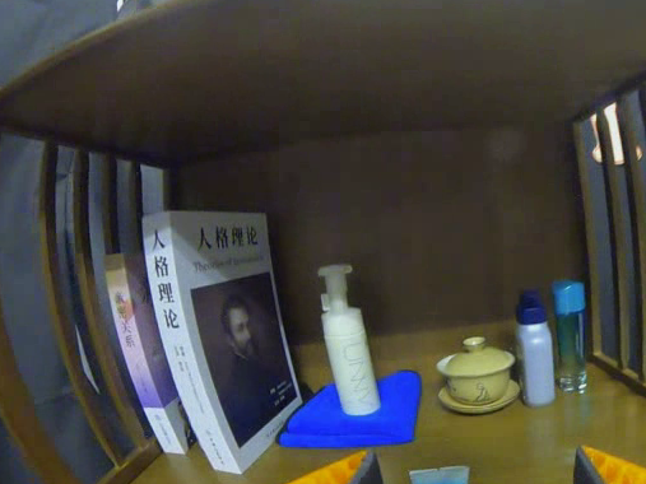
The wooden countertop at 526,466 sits 25.8 cm from the camera.
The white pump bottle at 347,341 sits 42.3 cm from the camera.
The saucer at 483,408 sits 36.6 cm from the camera.
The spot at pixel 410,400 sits 42.4 cm from the camera.
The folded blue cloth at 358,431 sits 37.1 cm from the camera.
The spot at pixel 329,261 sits 54.0 cm from the camera.
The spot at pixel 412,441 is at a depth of 35.0 cm.
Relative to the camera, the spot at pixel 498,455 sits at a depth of 28.7 cm.
